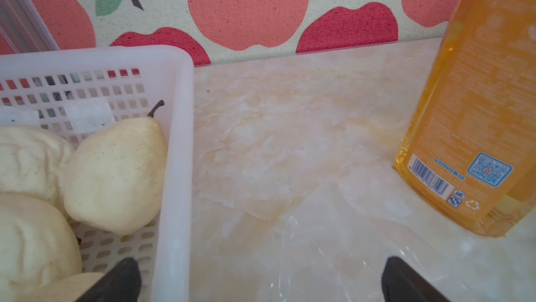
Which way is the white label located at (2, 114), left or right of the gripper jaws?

left

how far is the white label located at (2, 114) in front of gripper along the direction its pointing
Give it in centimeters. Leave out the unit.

12.2

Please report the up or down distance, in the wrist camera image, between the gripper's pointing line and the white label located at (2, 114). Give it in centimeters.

0.2 up

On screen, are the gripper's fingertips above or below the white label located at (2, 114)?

below

